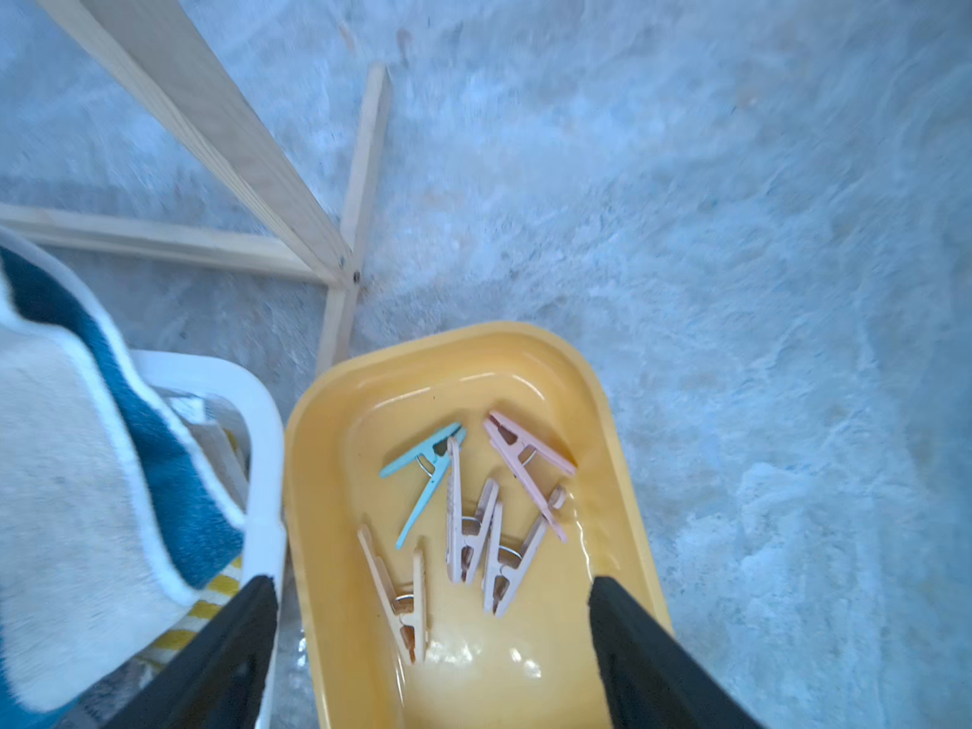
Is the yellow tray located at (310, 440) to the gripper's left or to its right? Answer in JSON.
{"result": "left"}
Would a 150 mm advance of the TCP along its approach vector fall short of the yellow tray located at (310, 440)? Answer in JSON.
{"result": false}
